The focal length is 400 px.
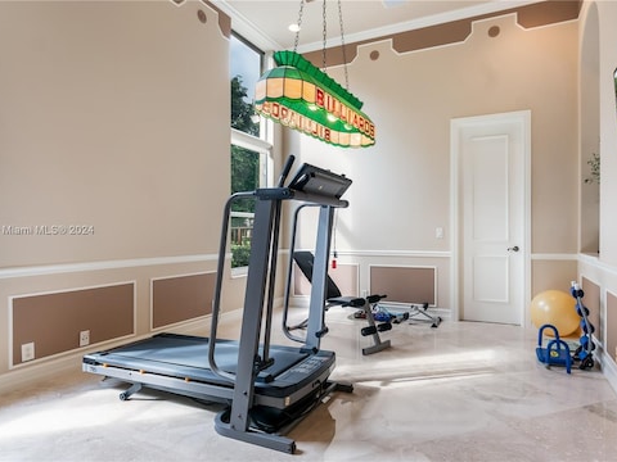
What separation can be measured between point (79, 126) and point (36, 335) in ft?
5.69

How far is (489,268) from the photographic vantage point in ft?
16.5

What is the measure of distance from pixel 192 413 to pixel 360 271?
139 inches

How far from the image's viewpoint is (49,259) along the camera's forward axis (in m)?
3.41

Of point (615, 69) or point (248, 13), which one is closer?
point (615, 69)

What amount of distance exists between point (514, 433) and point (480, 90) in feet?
13.7

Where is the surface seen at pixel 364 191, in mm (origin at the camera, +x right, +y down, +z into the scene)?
(816, -565, 5773)

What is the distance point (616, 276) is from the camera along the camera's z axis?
2772 millimetres

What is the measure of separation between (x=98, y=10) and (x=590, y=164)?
520 centimetres

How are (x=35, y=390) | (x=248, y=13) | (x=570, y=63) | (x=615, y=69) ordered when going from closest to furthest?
(x=615, y=69) → (x=35, y=390) → (x=570, y=63) → (x=248, y=13)

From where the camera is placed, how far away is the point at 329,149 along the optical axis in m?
6.06

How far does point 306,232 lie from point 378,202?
123 cm

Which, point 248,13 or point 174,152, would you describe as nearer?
point 174,152

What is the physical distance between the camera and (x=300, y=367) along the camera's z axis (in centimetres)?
272

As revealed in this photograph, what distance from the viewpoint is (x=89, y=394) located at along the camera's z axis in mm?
3016

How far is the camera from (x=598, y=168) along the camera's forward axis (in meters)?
4.25

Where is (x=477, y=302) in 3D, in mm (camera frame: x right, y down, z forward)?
(2208, 929, 5106)

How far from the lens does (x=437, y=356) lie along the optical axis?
3.74m

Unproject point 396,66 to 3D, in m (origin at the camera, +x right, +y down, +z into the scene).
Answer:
(1.24, -2.30, 5.56)

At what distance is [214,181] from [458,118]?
10.6 feet

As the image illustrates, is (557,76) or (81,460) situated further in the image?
(557,76)

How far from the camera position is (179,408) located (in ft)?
9.04

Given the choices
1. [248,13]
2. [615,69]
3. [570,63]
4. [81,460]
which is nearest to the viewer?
[81,460]
